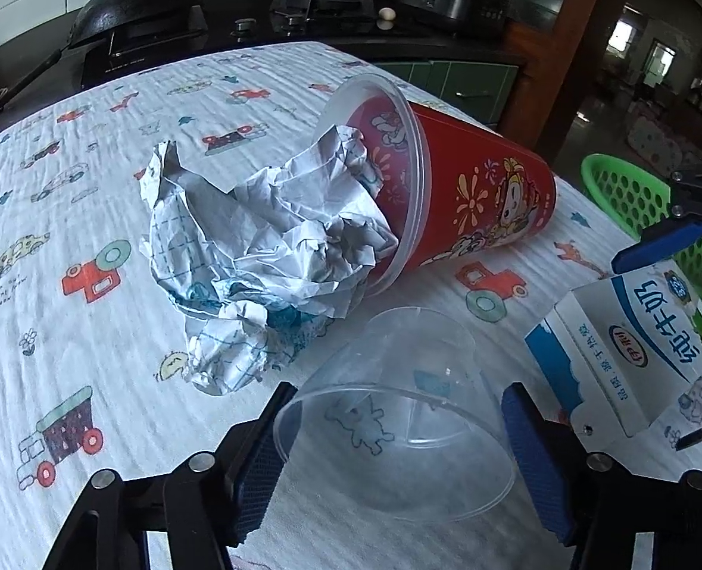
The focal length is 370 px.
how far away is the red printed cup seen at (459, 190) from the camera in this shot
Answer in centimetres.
12.5 cm
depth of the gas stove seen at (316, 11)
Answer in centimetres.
67.5 cm
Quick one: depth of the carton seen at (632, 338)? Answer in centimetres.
11.1 cm
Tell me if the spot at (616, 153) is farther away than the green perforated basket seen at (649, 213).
yes
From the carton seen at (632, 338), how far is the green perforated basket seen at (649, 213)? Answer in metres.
0.471 m
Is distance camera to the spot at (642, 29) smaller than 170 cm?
no
